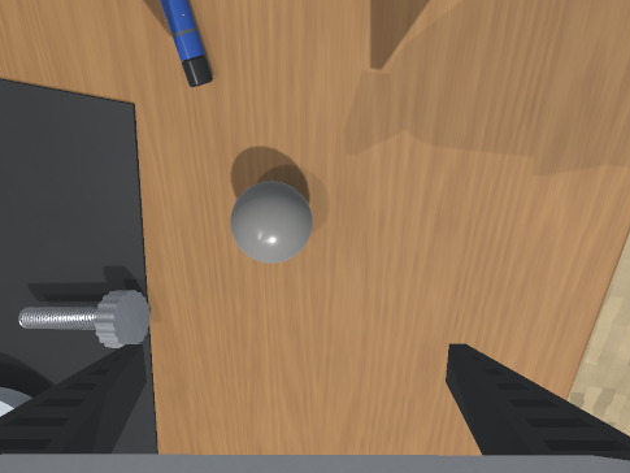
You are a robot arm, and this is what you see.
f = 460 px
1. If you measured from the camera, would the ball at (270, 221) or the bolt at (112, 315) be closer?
the ball
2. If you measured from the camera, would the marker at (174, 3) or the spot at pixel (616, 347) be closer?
the marker at (174, 3)
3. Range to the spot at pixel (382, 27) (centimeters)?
roughly 20.4 centimeters
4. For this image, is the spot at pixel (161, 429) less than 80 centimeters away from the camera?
yep
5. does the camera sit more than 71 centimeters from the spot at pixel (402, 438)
nope
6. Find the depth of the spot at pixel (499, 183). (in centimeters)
roughly 22.5 centimeters
